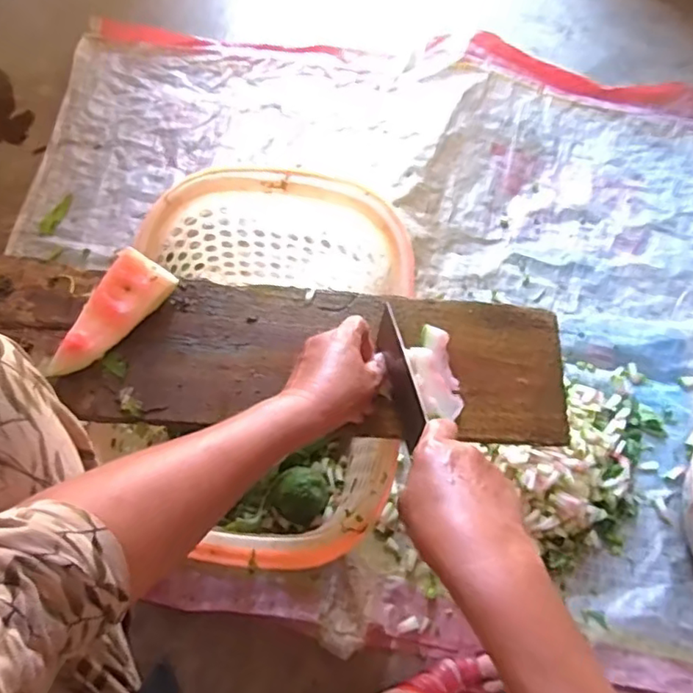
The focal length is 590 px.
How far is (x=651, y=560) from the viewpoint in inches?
29.99

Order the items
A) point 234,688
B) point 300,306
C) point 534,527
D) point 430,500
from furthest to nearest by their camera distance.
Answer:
1. point 534,527
2. point 234,688
3. point 300,306
4. point 430,500

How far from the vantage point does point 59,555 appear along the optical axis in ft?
0.847

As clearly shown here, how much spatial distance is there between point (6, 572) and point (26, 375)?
12.2cm

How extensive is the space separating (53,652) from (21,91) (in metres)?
0.992

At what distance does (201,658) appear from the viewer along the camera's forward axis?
0.655 m

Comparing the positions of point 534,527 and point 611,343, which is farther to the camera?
point 611,343

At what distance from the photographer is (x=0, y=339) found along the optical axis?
0.320m

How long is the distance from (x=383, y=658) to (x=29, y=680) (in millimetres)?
528

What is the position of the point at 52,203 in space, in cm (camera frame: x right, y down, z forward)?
(-46.0, -22.3, 86.6)

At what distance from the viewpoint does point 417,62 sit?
985 mm

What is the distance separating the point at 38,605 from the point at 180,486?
9.6 cm

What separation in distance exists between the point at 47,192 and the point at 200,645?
693 millimetres

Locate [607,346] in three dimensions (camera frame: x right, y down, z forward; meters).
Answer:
(0.349, 0.001, 0.856)

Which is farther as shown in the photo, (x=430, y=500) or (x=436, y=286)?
(x=436, y=286)

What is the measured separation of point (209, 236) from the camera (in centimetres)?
70.4

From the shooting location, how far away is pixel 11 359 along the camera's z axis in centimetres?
31.6

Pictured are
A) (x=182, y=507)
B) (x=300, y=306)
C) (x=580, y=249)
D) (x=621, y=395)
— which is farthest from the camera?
(x=580, y=249)

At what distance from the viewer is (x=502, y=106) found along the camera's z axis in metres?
0.971

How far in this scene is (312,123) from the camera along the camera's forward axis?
38.11 inches

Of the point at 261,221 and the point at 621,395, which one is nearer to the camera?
the point at 261,221

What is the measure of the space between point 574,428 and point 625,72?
67.4 centimetres

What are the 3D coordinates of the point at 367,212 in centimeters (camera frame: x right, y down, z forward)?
(1.8, -14.4, 64.2)
